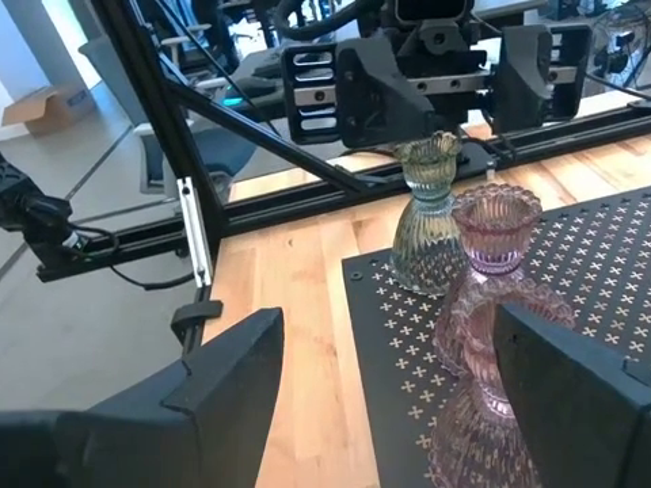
<question>Taking depth into account, what's the distance between the spot at pixel x=94, y=349 and the spot at pixel x=101, y=204?</question>
<answer>1.528 m.</answer>
<question>How much is the distance from the spot at pixel x=191, y=198 to the spot at pixel x=88, y=296?</question>
<answer>1.850 m.</answer>
<question>Calculate the distance from the spot at pixel x=278, y=83 to the spot at pixel x=206, y=99.</question>
<answer>0.542 m.</answer>
<question>Give the range difference of the spot at pixel x=278, y=83 relative to the spot at pixel x=206, y=99.</question>
<answer>0.500 m.</answer>
